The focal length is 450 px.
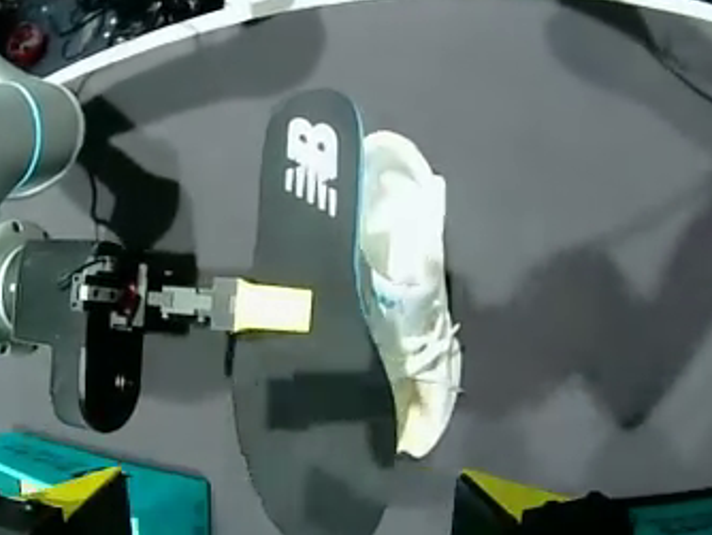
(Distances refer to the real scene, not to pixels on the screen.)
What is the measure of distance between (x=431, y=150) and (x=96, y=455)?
22.13 inches

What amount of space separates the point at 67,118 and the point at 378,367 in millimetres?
338

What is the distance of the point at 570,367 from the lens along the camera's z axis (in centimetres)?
40.7

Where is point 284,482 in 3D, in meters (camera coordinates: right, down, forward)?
(-0.037, 0.116, 0.221)

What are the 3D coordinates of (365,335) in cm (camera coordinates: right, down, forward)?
(0.5, 3.5, 22.9)

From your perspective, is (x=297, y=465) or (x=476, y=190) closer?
(x=297, y=465)

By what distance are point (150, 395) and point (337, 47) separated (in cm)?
48.9

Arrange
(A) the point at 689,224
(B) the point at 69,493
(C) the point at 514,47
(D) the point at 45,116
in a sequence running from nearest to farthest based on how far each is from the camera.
(B) the point at 69,493, (D) the point at 45,116, (A) the point at 689,224, (C) the point at 514,47

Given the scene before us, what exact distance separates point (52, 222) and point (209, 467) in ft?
1.451

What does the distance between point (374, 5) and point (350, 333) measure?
488 mm

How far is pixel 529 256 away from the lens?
435 millimetres

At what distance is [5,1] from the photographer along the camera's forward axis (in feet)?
5.744

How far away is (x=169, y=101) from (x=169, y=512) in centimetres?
52.5

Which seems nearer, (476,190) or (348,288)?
(348,288)

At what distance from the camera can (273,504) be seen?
220 millimetres

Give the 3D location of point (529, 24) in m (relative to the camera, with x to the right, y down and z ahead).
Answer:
(0.224, -0.310, 0.483)

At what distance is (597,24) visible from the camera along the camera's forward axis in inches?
18.32

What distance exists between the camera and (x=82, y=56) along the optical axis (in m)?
1.681

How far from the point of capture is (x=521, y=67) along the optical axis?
0.474 metres

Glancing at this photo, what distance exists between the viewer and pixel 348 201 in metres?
0.240

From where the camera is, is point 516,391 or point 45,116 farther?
point 516,391

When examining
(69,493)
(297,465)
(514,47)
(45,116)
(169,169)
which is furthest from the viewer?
(169,169)

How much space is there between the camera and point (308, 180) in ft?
0.810
